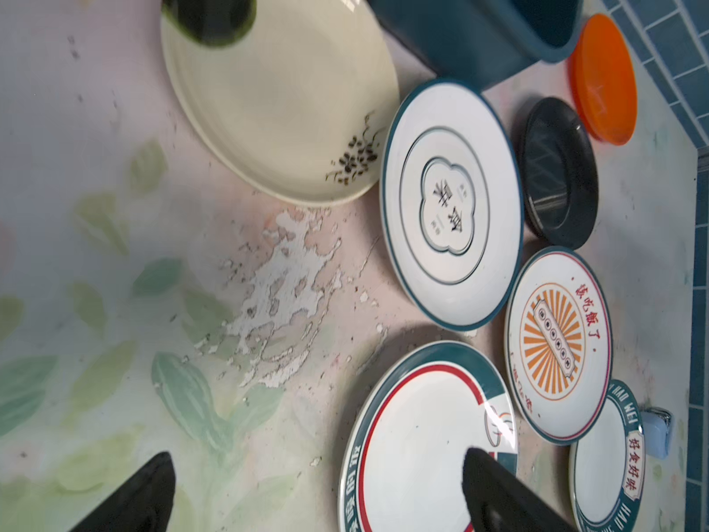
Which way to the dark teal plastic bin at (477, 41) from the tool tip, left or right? Right
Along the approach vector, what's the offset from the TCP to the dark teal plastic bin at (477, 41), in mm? 195 millimetres
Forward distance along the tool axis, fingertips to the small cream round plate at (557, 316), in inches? 8.2 inches
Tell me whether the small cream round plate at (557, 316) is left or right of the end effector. Right
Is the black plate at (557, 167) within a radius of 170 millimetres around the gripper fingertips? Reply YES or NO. NO
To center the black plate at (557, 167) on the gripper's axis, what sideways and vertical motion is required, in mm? Right: 272 millimetres, up: 54 millimetres
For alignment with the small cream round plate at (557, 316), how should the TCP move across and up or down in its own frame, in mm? Right: 261 millimetres, down: 78 millimetres
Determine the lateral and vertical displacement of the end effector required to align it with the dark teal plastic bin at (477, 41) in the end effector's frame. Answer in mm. Right: 115 millimetres, up: 140 millimetres
